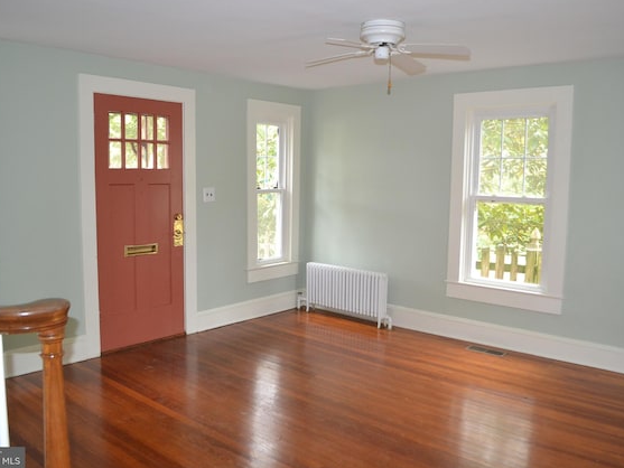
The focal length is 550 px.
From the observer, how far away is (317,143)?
5914 millimetres

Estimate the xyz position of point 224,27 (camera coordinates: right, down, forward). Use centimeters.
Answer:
(-51, -122, 325)

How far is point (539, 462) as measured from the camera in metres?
2.89

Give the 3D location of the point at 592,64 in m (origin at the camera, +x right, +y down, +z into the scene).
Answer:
(2.10, -1.27, 4.19)

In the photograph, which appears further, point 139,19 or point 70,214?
point 70,214

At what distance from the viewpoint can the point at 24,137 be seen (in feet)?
12.6

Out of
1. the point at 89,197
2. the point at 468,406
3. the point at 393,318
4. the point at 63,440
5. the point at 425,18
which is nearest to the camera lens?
the point at 63,440

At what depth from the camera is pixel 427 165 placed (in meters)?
5.09

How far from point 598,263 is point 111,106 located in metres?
3.94

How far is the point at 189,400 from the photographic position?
3580 millimetres

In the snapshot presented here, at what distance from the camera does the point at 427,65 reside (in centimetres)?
447

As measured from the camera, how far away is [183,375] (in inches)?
158

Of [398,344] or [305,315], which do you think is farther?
[305,315]

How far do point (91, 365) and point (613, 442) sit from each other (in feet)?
11.5

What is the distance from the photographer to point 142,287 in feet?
15.2

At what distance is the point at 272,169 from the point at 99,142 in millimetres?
1972

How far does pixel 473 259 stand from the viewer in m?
4.99

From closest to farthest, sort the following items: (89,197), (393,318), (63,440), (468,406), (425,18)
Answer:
(63,440) < (425,18) < (468,406) < (89,197) < (393,318)

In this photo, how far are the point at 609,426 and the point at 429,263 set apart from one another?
2127 mm

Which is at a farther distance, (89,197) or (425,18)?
(89,197)

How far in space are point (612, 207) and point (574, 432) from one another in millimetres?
1808

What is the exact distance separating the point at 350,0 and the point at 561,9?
43.0 inches

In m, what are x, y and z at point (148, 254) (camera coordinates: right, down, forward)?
(-1.38, 0.17, 4.65)
